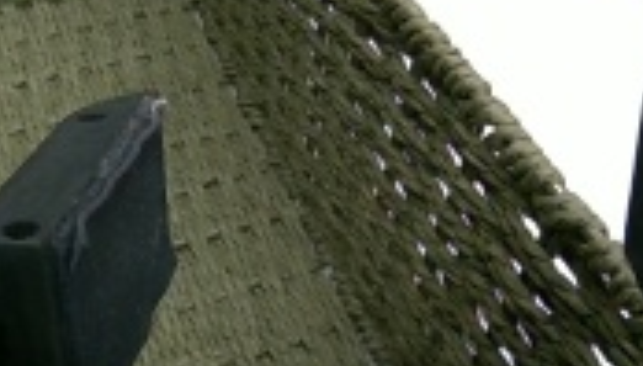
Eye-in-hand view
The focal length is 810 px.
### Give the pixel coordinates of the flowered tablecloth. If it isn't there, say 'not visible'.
not visible

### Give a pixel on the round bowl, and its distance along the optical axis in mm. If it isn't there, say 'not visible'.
not visible

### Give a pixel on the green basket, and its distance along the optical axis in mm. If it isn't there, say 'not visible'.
<363, 134>, 224 millimetres

